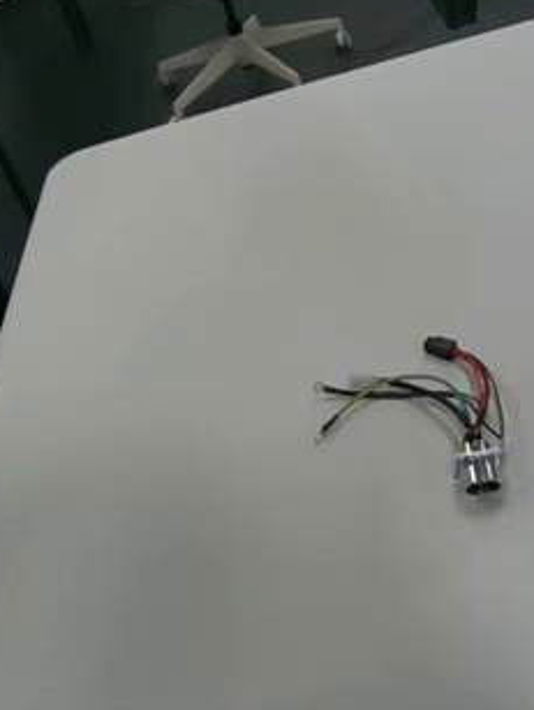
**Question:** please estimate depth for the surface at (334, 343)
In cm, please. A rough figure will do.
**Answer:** The surface at (334, 343) sits about 77 cm away.

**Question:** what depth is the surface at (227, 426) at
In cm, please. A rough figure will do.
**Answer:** Depth: 73 cm.

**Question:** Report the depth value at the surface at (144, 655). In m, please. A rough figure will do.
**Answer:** The surface at (144, 655) sits about 0.58 m away.

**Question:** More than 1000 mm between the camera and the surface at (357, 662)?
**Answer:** No

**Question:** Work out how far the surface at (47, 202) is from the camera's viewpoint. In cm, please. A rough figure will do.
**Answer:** 113 cm, roughly.

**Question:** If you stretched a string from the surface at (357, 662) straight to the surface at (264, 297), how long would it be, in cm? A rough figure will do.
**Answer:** My estimate is 39 cm.

